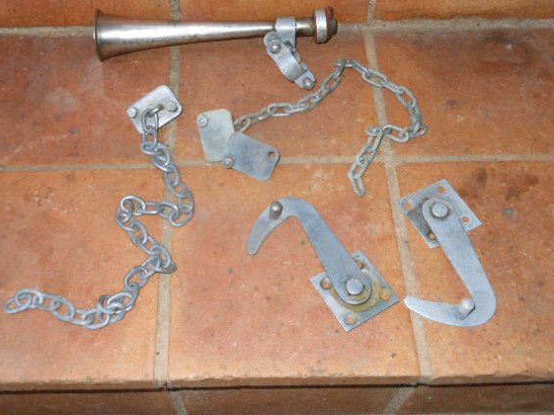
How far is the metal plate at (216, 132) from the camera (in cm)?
62.8
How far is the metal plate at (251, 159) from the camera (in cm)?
65.2
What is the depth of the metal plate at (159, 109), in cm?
64.6
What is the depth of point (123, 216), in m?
0.612
